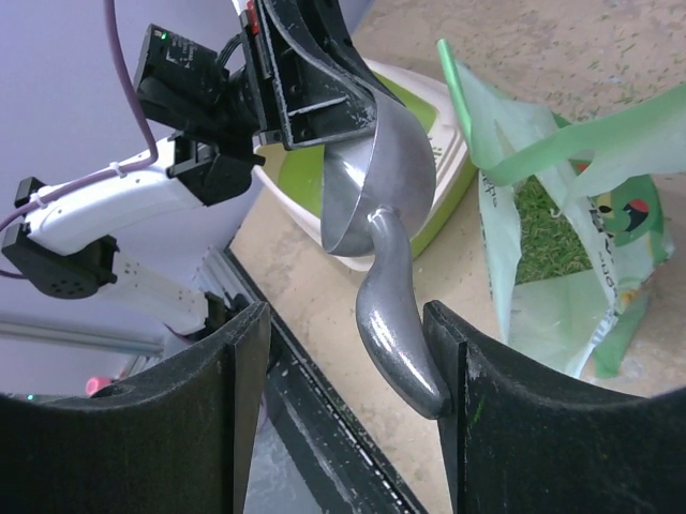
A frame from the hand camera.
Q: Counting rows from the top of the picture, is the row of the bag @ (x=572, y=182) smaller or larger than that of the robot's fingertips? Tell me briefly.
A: The row number is smaller for the bag @ (x=572, y=182).
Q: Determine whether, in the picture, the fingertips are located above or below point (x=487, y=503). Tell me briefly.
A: In the picture, the fingertips are above point (x=487, y=503).
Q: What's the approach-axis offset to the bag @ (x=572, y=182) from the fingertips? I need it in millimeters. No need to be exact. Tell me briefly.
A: Estimated 135 millimeters.
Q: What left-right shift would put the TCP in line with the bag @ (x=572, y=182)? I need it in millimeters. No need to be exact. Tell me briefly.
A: 150 millimeters right or so.
